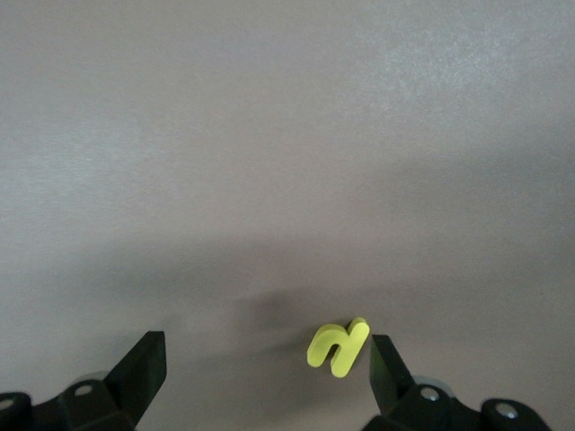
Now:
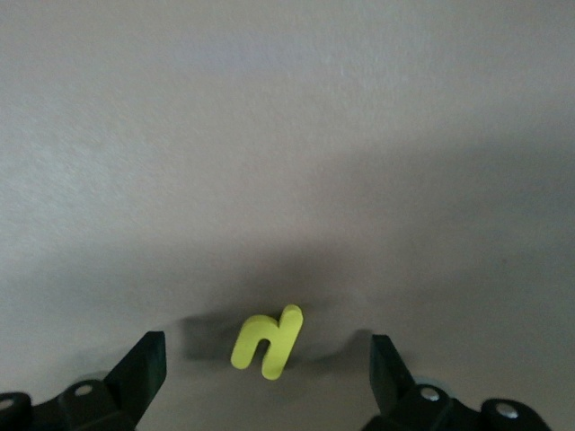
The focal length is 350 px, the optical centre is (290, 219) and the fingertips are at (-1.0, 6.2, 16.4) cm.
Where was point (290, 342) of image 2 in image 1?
[357, 348]
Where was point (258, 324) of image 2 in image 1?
[331, 332]
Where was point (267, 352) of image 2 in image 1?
[337, 354]
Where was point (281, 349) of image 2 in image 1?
[350, 353]
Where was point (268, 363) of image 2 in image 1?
[337, 363]
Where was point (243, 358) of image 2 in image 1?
[317, 358]
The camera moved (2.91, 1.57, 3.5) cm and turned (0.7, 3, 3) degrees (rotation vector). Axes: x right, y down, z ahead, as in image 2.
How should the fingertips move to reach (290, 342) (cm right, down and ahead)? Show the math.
In image 1: (357, 348)
Lens distortion: small
Without the rotation = (357, 348) rotated by (-0.7, -3, -3) degrees = (345, 348)
Shift in x = 345 - 290 = 55 px
Pixels from centre = 345 - 290 = 55 px
Depth = (focal length * move right - pixels from centre * move ahead) / shift = (350 * 2.91 - 55 * 3.5) / 55 = (1018.5 - 192.5) / 55 = 826 / 55 = 15.0 cm
Right of the camera = (x - centre x) * depth / focal length = (290 - 290) * 15.0 / 350 = 0.0 cm
Down from the camera = (y - centre y) * depth / focal length = (342 - 219) * 15.0 / 350 = 5.3 cm
From the fingertips = (right, down, depth) - fingertips = (0.0, 5.3, 15.0) - (-1.0, 6.2, 16.4) = (1.0, -0.9, -1.4) cm
If I closed now, would that point be between the fingertips? yes
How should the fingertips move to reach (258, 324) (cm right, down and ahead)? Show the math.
In image 1: (331, 332)
Lens distortion: small
Without the rotation = (331, 332) rotated by (-0.7, -3, -3) degrees = (319, 334)
Shift in x = 319 - 258 = 61 px
Pixels from centre = 319 - 290 = 29 px
Depth = (focal length * move right - pixels from centre * move ahead) / shift = (350 * 2.91 - 29 * 3.5) / 61 = (1018.5 - 101.5) / 61 = 917 / 61 = 15.0 cm
Right of the camera = (x - centre x) * depth / focal length = (258 - 290) * 15.0 / 350 = -1.4 cm
Down from the camera = (y - centre y) * depth / focal length = (324 - 219) * 15.0 / 350 = 4.5 cm
From the fingertips = (right, down, depth) - fingertips = (-1.4, 4.5, 15.0) - (-1.0, 6.2, 16.4) = (-0.4, -1.7, -1.4) cm
If I closed now, would that point be between the fingertips? no
